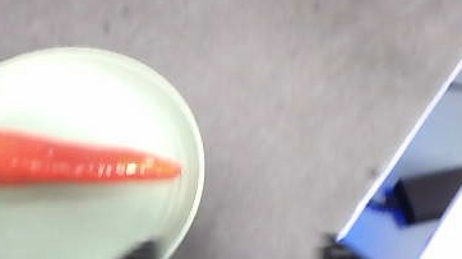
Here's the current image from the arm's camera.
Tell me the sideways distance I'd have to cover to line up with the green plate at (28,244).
About 147 mm left, I think.
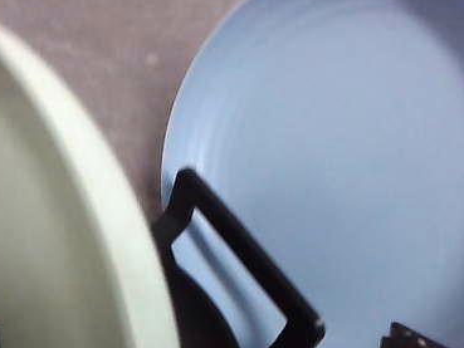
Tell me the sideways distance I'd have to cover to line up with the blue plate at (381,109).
About 88 mm right, I think.
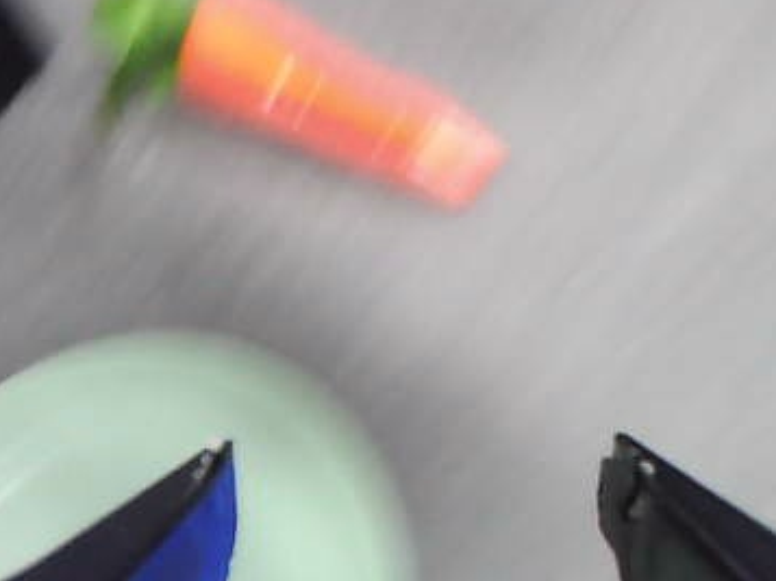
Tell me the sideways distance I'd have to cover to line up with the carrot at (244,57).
About 76 mm left, I think.
